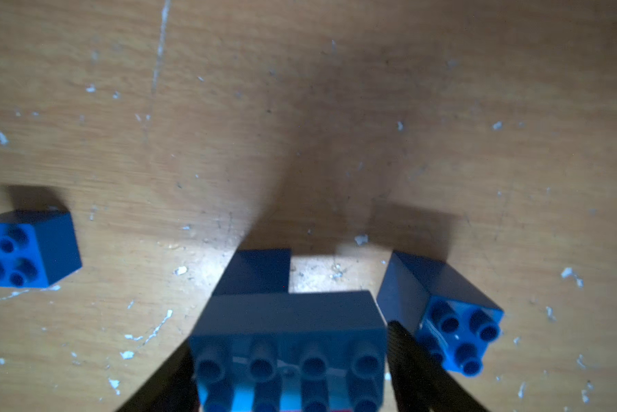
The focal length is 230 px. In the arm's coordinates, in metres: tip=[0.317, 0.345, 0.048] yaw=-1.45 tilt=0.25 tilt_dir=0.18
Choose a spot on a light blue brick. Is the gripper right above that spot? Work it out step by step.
Light blue brick: at (287, 321)
Spot straight below the gripper: (294, 284)
Error right in the image ≈ -0.002 m
Error up in the image ≈ 0.025 m (measured in the arm's xy plane; from this camera angle, the point appears below the landing spot)
Image right, in the arm's axes = (cos(yaw), sin(yaw)) = (cos(-1.45), sin(-1.45)) = (0.121, -0.993)
Image up, in the arm's axes = (-sin(yaw), cos(yaw)) = (0.993, 0.121)
Move = error right × image right + error up × image up = -0.002 × (0.121, -0.993) + 0.025 × (0.993, 0.121) = (0.025, 0.005) m
New position = tip + move = (0.317, 0.345) + (0.025, 0.005) = (0.342, 0.350) m
Distance to move = √(0.025² + 0.005²) = 0.025 m
Lined up (within 0.02 m)? 0.025 ≥ 0.02, so no
